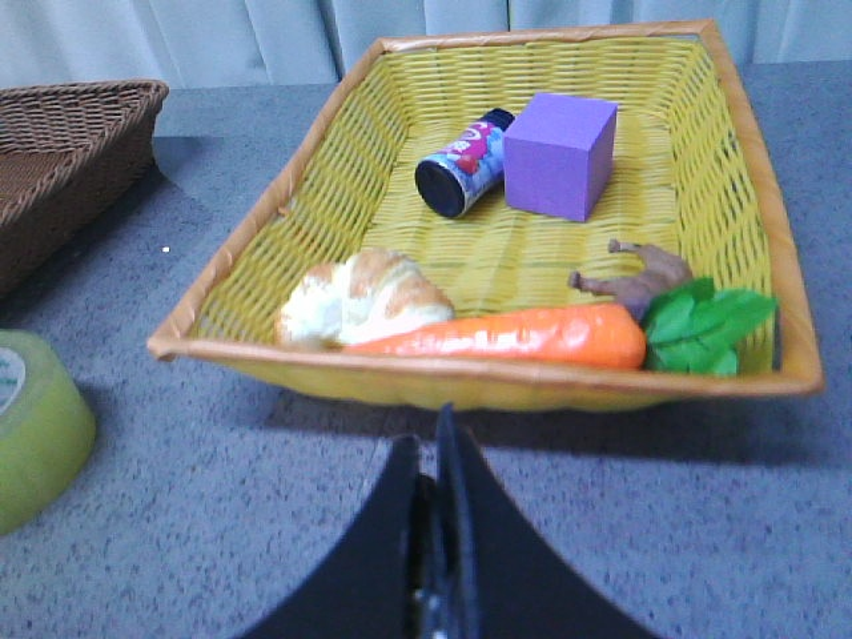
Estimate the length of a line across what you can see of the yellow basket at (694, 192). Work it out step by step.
Actual size ≈ 29.6 cm
Edge pixels: (227, 240), (783, 207)
Size in the image = √((783 − 227)² + (240 − 207)²) = 557 px
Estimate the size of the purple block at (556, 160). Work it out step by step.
Actual size ≈ 8.1 cm
Edge pixels: (549, 213), (565, 95)
Size in the image = √((565 − 549)² + (213 − 95)²) = 119 px
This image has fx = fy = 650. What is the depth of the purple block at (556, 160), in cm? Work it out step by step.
Distance = focal length × actual size ÷ size in the image = 650 × 8.1 ÷ 119 = 44.2 cm
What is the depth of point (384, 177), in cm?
52.2
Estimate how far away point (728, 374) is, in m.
0.26
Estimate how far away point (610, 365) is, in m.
0.28
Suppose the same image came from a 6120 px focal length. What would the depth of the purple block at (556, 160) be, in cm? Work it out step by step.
Distance = focal length × actual size ÷ size in the image = 6120 × 8.1 ÷ 119 = 416.6 cm
